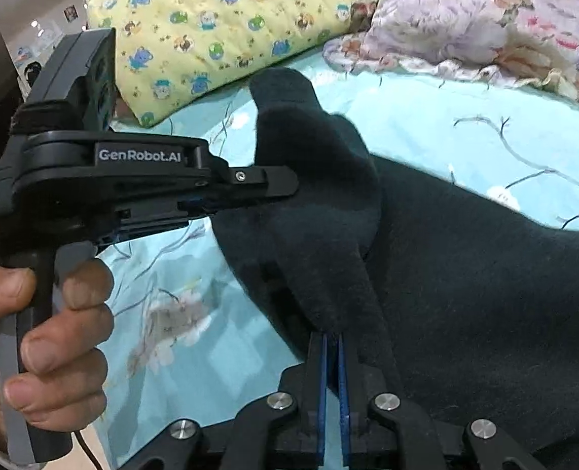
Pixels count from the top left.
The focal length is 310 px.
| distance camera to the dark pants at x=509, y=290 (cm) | 12 |
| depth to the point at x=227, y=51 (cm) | 40 |
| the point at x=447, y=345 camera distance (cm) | 12 |
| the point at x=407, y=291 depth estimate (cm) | 14 |
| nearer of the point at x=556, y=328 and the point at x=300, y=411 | point at x=300, y=411 |
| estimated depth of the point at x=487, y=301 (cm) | 12 |
